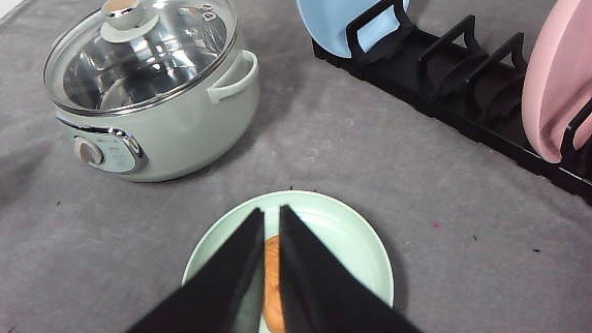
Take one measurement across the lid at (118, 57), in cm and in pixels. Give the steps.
Actual size ≈ 23.4 cm
Endpoints: (50, 92), (229, 3)
Apparent size = √((229 − 50)² + (92 − 3)²) = 200 px
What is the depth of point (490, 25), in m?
0.666
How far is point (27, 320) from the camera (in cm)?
48.8
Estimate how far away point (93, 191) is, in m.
0.594
